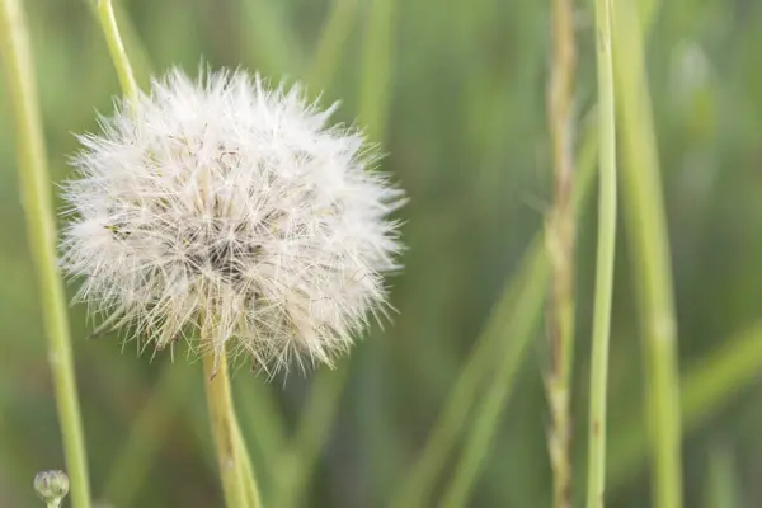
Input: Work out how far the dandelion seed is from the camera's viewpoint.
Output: It's 0.185 m away.
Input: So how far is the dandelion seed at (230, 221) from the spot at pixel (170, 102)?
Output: Estimated: 0.019 m.
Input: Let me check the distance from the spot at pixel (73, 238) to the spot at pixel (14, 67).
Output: Roughly 0.028 m in a straight line.
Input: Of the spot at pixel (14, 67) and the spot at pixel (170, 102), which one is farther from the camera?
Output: The spot at pixel (170, 102) is deeper.
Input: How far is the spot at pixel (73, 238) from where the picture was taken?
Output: I'd say 0.188 m.
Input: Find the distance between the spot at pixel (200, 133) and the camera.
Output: That's 0.189 m.
